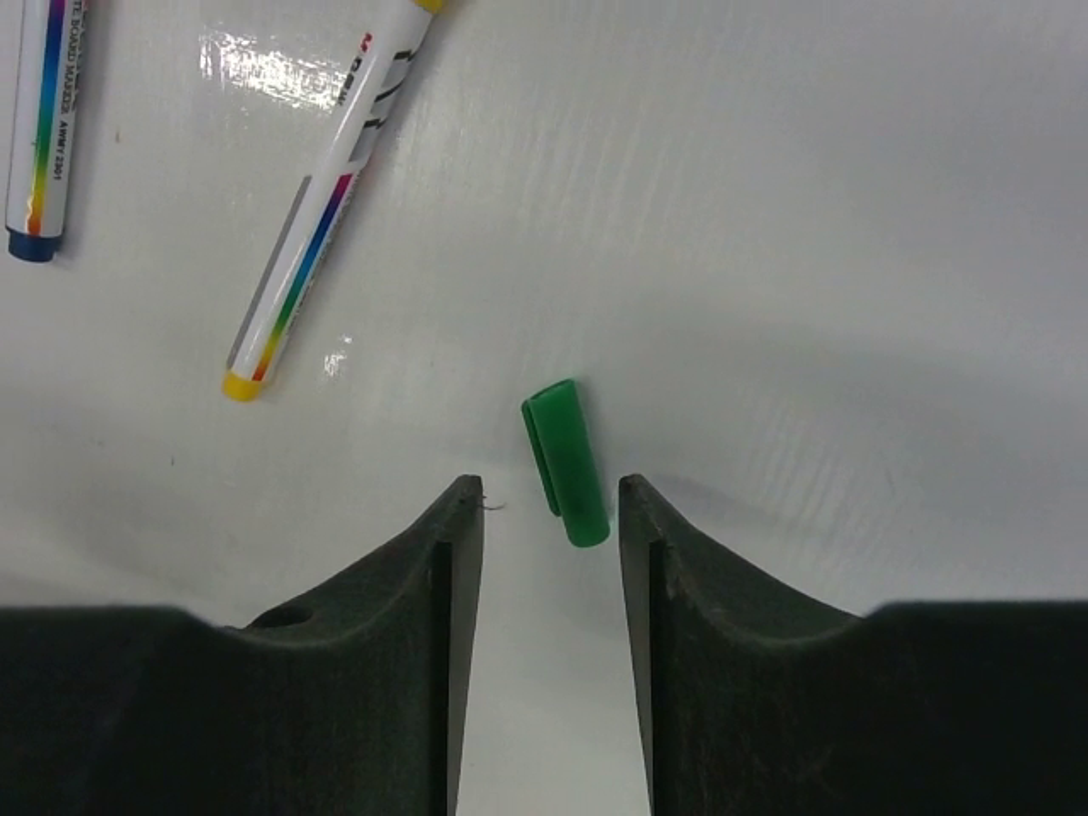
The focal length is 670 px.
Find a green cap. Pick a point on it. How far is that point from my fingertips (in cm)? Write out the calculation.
Where the fingertips would meet: at (550, 488), depth: about 15.0 cm
Green cap: at (553, 415), depth: about 15.4 cm
Ahead = object depth - fingertip depth = 15.4 - 15.0 = 0.4 cm
Right of the fingertips: about 0.1 cm
Down from the fingertips: about -1.6 cm
Distance = sqrt(ahead^2 + right^2 + down^2) = sqrt(0.4^2 + 0.1^2 + (-1.6)^2) = 1.7 cm
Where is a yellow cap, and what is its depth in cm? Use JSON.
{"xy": [240, 390], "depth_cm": 16.3}
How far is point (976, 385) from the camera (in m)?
0.146
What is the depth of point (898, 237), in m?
0.137
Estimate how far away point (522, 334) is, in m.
0.157
